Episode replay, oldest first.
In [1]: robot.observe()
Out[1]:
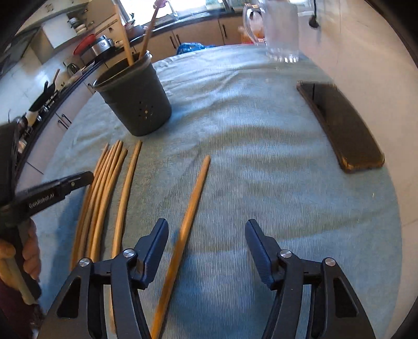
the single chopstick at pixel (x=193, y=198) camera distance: 0.143 m.
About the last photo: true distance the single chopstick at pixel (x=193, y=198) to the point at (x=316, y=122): 0.170 m.
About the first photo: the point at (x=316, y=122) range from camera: 0.153 m.
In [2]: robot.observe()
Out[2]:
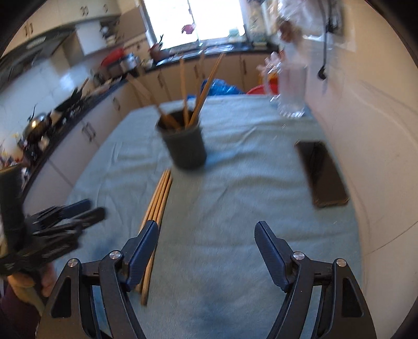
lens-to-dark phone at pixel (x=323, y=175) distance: 0.242 m.
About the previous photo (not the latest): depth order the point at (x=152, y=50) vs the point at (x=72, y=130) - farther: The point at (x=152, y=50).
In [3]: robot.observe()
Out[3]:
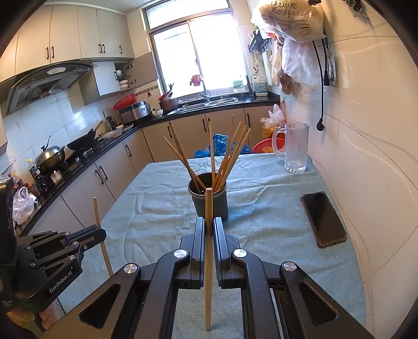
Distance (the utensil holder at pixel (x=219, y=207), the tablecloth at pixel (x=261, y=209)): 0.114 m.
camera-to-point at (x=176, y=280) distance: 0.066 m.
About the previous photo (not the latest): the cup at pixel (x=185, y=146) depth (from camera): 0.275 m.
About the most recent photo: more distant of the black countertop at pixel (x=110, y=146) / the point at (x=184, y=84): The point at (x=184, y=84).
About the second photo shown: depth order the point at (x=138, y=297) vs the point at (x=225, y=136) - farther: The point at (x=225, y=136).
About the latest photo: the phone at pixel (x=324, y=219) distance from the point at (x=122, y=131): 1.661 m.
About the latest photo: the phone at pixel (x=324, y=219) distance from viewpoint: 0.288 m.
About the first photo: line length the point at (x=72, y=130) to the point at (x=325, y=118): 0.569 m.
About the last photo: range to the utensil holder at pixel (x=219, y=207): 0.342 m.
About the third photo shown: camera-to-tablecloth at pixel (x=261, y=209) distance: 0.377 m.
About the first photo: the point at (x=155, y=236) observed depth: 0.094 m.
